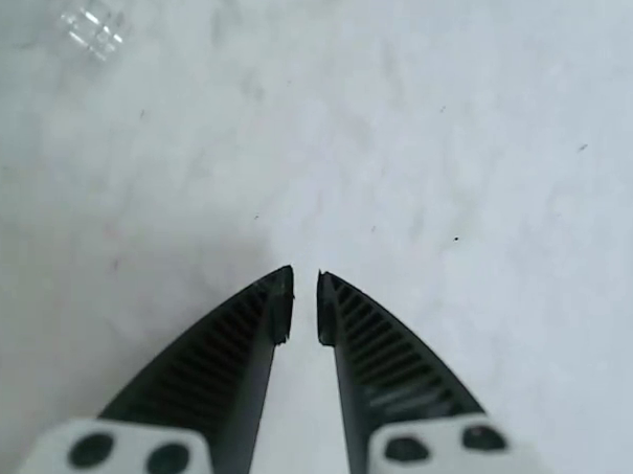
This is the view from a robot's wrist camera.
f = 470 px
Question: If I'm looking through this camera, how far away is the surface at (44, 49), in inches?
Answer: 6.5 inches

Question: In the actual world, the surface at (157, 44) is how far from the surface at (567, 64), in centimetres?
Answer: 18.1 centimetres

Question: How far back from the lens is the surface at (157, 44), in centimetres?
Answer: 17.5 centimetres

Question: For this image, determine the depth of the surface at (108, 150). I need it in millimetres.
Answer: 167 millimetres

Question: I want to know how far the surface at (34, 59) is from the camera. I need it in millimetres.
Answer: 165 millimetres

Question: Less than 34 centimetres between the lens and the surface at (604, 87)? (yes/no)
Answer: yes

